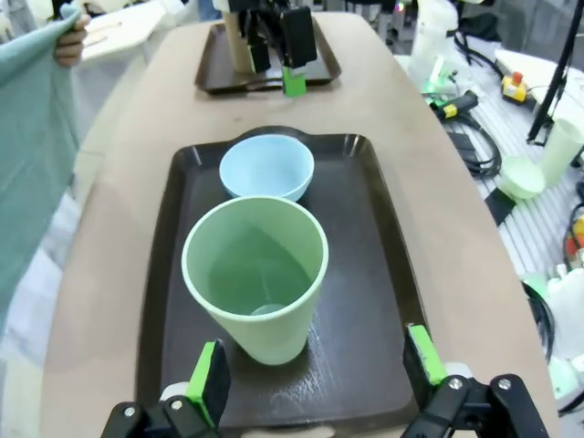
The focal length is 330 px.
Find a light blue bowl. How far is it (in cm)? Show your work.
Location: (272, 164)
Edges: (221, 162), (313, 170)
Apparent span = sqrt((313 - 221)**2 + (170 - 162)**2) = 92 px
Real span ~ 11.3 cm
Depth = focal length * real span / apparent span = 330 * 11.3 / 92 = 40.5 cm
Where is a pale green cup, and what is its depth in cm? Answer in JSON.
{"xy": [254, 260], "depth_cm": 26.4}
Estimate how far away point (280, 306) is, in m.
0.329
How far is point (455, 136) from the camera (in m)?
0.713
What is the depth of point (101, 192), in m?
0.455
